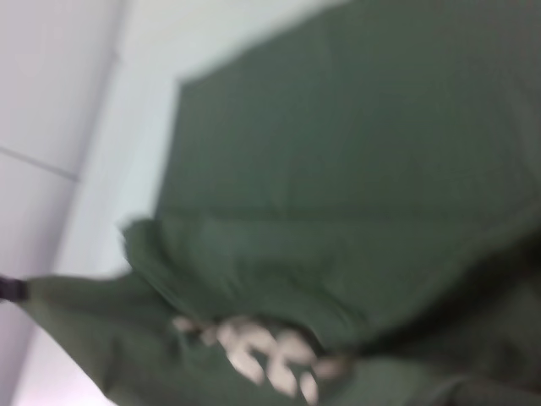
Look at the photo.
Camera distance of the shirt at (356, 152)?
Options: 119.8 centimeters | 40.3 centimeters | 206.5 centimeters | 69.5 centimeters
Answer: 40.3 centimeters
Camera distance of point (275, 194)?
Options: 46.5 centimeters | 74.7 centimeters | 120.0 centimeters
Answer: 46.5 centimeters
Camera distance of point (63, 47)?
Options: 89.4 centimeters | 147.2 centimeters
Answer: 89.4 centimeters
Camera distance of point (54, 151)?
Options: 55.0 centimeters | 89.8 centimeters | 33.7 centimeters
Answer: 89.8 centimeters
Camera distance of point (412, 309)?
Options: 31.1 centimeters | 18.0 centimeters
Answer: 31.1 centimeters
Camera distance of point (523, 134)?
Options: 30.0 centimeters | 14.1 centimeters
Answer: 30.0 centimeters
